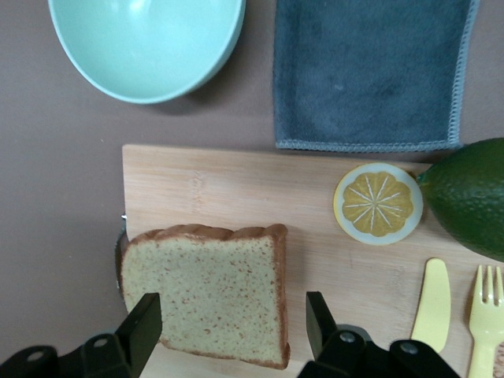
### Compared with the spot now at the image centre, does the lemon slice at (378, 205) slip out of the picture later or earlier when the camera turns right? Return JSON.
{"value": "later"}

### Suppose I rotate this shot 90° counterclockwise to make it portrait. Will the lemon slice at (378, 205) sit higher or lower in the frame than the yellow fork at (487, 315)? Return JSON.
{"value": "lower"}

### If a banner gradually covered the image from the bottom up, which of the lemon slice at (378, 205) or the yellow fork at (487, 315) would be hidden first? Return JSON.
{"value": "the yellow fork"}

### In a 180-degree rotated copy of this photo, is the gripper to the right of the yellow fork at (487, 315)? Return JSON.
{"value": "yes"}

